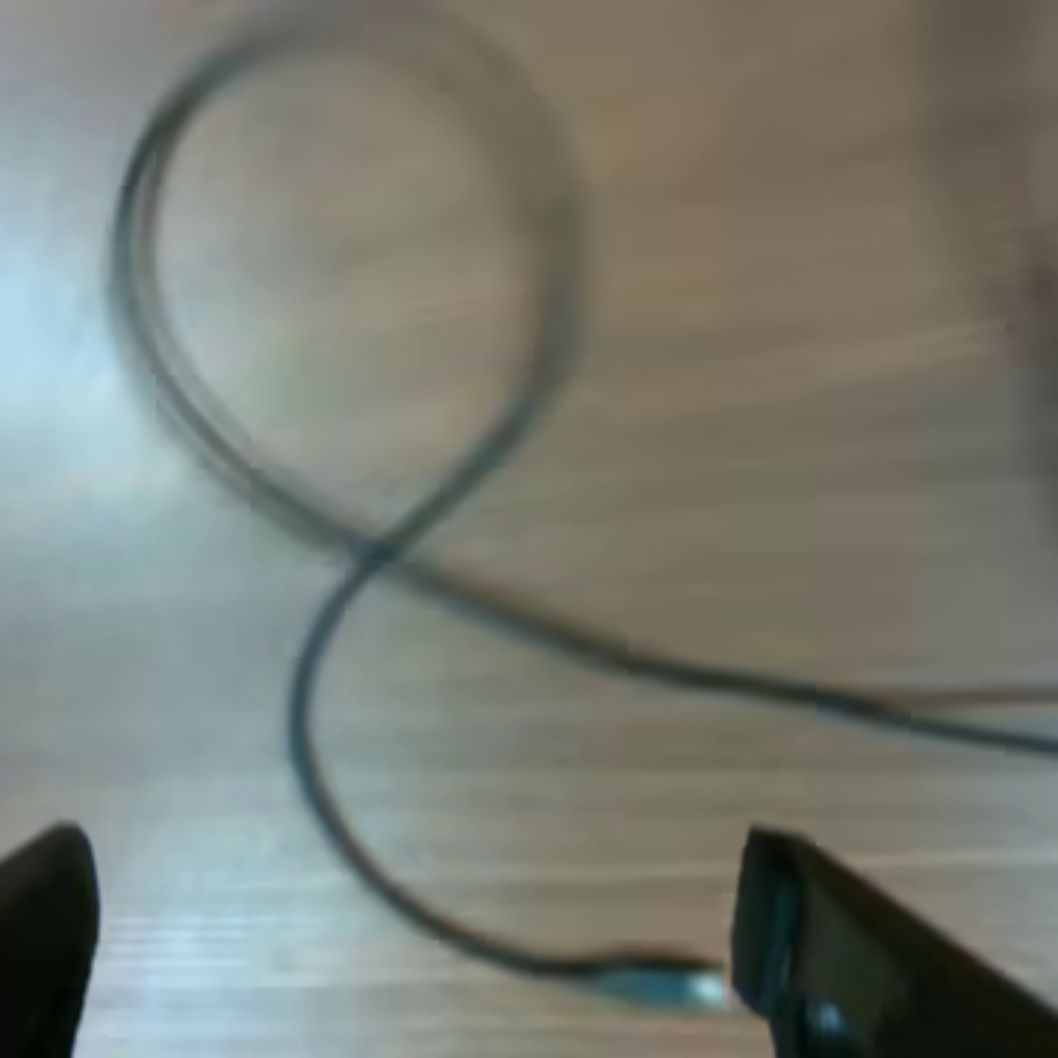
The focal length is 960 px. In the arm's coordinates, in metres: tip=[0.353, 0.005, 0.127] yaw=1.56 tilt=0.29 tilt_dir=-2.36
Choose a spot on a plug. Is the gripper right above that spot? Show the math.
Plug: at (658, 979)
Where the gripper would land: (555, 540)
Gap right in the picture ≈ 0.031 m
Gap up in the picture ≈ -0.117 m
Picture right, in the arm's axes = (cos(yaw), sin(yaw)) = (cos(1.56), sin(1.56)) = (0.011, 1.000)
Picture up, in the arm's axes = (-sin(yaw), cos(yaw)) = (-1.000, 0.011)
Move = gap right * picture right + gap up * picture up = 0.031 * (0.011, 1.000) + (-0.117) * (-1.000, 0.011) = (0.117, 0.030) m
New position = tip + move = (0.353, 0.005) + (0.117, 0.030) = (0.470, 0.035) m
Length of the move = sqrt(0.117^2 + 0.030^2) = 0.121 m
Lined up (within 0.02 m)? 0.121 >= 0.02, so no
